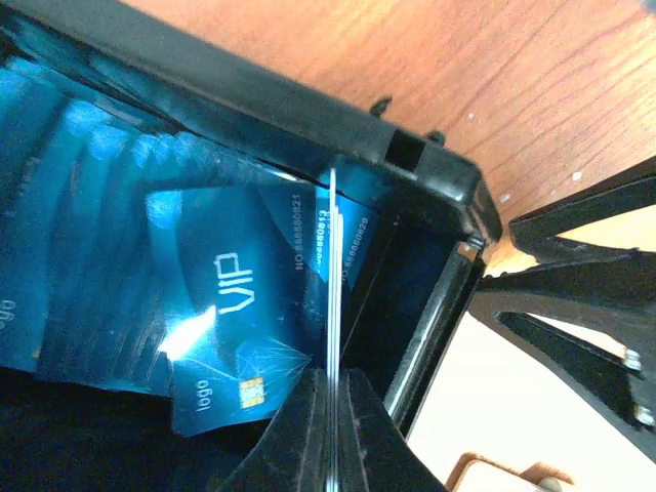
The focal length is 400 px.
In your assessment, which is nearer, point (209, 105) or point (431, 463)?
point (209, 105)

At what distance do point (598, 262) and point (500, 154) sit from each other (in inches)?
3.05

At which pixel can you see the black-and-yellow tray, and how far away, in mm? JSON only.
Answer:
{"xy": [268, 86], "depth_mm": 75}

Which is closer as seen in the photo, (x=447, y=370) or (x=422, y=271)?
(x=422, y=271)

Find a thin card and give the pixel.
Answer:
(333, 267)

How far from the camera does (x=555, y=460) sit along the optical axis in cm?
18.7

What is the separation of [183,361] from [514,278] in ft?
0.36

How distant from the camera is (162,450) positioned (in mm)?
129

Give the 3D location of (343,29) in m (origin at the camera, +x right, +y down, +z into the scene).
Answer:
(0.007, -0.082, 0.150)

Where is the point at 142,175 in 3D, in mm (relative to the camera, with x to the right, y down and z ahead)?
(-58, -23, 127)

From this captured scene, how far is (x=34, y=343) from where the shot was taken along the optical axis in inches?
4.98

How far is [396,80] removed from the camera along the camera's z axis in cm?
15.5

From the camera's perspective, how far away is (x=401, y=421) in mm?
133

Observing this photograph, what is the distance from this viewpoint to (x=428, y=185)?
0.08 metres

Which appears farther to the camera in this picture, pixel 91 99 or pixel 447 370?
pixel 447 370

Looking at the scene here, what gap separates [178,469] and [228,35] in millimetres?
148

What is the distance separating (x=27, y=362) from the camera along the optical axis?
127 millimetres

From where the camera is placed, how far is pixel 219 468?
13.1cm

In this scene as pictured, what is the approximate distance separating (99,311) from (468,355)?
145 millimetres
